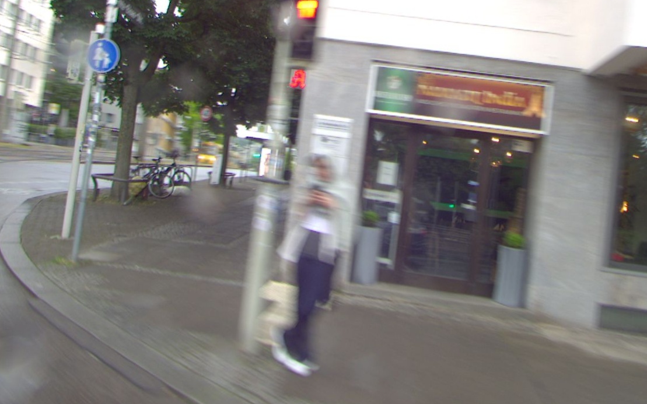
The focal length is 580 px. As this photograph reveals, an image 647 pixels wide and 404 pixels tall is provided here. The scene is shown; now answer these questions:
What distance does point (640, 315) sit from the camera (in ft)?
23.3

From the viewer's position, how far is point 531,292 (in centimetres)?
721

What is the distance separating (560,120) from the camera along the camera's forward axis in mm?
7193

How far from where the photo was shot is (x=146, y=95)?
598 inches

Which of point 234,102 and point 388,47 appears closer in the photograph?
point 388,47

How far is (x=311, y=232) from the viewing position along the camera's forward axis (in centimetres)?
443

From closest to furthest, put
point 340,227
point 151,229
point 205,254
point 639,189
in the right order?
point 340,227
point 205,254
point 151,229
point 639,189

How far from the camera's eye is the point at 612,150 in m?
7.14

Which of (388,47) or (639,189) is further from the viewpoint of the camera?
(639,189)

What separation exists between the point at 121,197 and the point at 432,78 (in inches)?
355

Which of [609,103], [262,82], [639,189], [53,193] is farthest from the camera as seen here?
[262,82]

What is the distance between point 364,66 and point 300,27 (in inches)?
119

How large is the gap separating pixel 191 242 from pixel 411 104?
4.39m

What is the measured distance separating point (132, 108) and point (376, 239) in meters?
8.68

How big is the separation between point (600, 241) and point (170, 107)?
13162 mm

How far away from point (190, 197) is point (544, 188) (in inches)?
479

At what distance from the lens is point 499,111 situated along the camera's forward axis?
7304 mm

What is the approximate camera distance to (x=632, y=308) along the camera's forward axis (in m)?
7.15

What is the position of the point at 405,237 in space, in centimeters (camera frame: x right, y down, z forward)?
(113, 47, 791)

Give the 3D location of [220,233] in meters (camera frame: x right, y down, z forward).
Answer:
(-1.90, 0.55, 10.83)

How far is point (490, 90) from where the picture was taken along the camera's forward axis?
287 inches

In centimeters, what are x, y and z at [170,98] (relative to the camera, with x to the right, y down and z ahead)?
(-398, -260, 1508)

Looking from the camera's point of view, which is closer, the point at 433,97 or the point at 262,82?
the point at 433,97
